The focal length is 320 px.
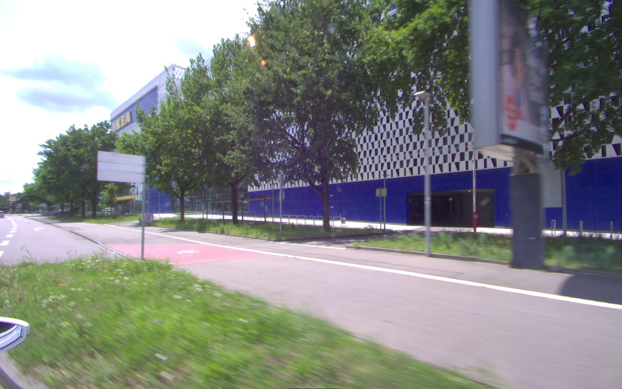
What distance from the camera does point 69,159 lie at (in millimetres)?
46014

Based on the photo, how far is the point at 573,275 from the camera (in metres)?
6.79

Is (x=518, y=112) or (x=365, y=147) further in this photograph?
(x=365, y=147)

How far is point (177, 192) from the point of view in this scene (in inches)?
1530

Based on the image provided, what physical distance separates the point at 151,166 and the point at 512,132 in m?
34.9

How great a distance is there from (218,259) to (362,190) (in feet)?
85.4

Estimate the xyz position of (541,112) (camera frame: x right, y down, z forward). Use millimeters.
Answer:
(5645, -2060, 7806)

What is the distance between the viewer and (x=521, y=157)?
287 inches

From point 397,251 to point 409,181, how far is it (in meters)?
21.9

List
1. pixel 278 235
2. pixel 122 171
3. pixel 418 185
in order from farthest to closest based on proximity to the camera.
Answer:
1. pixel 418 185
2. pixel 278 235
3. pixel 122 171

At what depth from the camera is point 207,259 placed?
9.95m

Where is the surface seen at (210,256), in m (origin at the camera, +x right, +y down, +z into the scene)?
(-3.43, 1.81, 10.76)

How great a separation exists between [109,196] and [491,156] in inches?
1935

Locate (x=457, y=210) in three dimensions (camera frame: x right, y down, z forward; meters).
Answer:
(16.30, 1.11, 35.57)

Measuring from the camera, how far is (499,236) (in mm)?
16863

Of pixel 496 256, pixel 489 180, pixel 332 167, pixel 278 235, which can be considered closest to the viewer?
pixel 496 256

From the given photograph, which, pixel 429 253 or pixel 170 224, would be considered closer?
pixel 429 253

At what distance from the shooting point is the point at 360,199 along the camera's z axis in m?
34.6

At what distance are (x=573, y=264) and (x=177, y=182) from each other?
37.1 meters

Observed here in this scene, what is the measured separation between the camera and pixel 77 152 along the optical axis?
155ft

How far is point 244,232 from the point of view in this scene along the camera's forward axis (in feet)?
58.0

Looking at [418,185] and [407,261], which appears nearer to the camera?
[407,261]

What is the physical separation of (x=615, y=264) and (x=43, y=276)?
11.9m
